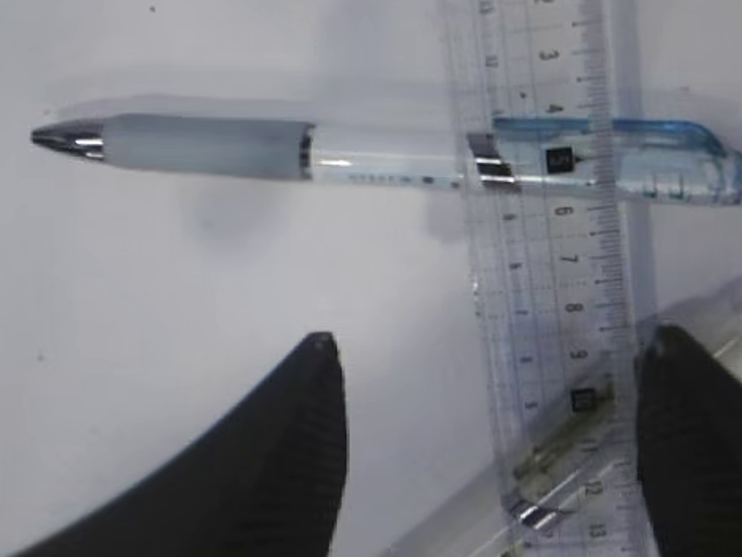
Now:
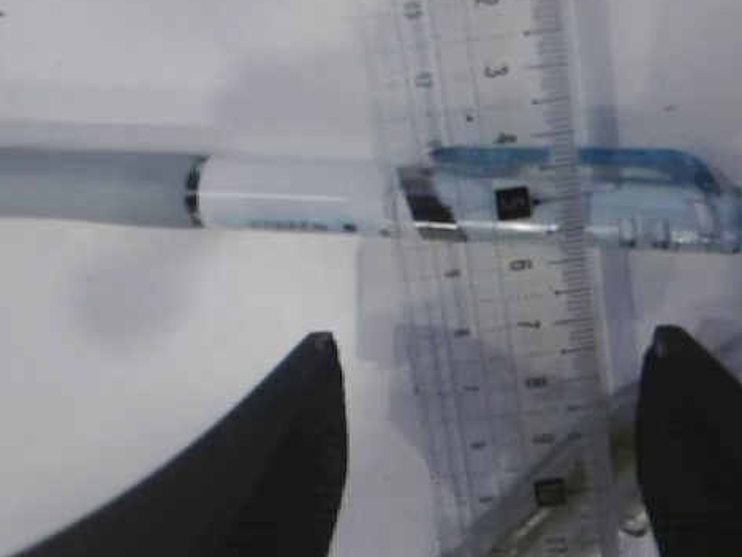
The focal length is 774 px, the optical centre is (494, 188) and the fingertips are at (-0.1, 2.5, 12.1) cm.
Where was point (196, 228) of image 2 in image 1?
[305, 180]
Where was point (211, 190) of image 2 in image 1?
[321, 150]
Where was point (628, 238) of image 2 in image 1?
[651, 190]
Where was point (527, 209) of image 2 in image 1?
[570, 165]
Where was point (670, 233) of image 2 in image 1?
[684, 187]
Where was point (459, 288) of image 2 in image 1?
[514, 229]
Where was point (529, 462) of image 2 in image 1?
[567, 375]
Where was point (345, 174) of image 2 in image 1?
[426, 138]
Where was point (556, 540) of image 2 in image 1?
[588, 441]
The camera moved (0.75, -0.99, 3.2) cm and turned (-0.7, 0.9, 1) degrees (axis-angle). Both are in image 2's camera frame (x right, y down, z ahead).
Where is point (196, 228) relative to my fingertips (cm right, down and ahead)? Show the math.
In image 1: (305, 180)
Lens distortion: small
With the camera's turn undone = (305, 180) rotated by (0.7, -0.9, -1) degrees = (292, 174)
Parallax in x = 292 - 196 = 96 px
Pixels from centre = 292 - 494 = -202 px
Depth = (focal length * move right - pixels from centre * move ahead) / parallax = (774 * 0.75 - (-202) * 3.2) / 96 = (580.5 - (-646.4)) / 96 = 1226.9 / 96 = 12.8 cm
Right of the camera = (x - centre x) * depth / focal length = (196 - 494) * 12.8 / 774 = -4.9 cm
Down from the camera = (y - centre y) * depth / focal length = (228 - 188) * 12.8 / 774 = 0.7 cm
Offset = (right, down, depth) - fingertips = (-4.9, 0.7, 12.8) - (-0.1, 2.5, 12.1) = (-4.8, -1.8, 0.7) cm
Would closing now pinch that exact spot? no
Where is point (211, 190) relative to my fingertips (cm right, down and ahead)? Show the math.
In image 1: (321, 150)
Lens distortion: small
With the camera's turn undone = (321, 150) rotated by (0.7, -0.9, -1) degrees = (307, 144)
Parallax in x = 307 - 211 = 96 px
Pixels from centre = 307 - 494 = -187 px
Depth = (focal length * move right - pixels from centre * move ahead) / parallax = (774 * 0.75 - (-187) * 3.2) / 96 = (580.5 - (-598.4)) / 96 = 1178.9 / 96 = 12.3 cm
Right of the camera = (x - centre x) * depth / focal length = (211 - 494) * 12.3 / 774 = -4.5 cm
Down from the camera = (y - centre y) * depth / focal length = (190 - 188) * 12.3 / 774 = 0.0 cm
Offset = (right, down, depth) - fingertips = (-4.5, 0.0, 12.3) - (-0.1, 2.5, 12.1) = (-4.4, -2.5, 0.2) cm
Would closing now pinch that exact spot? no
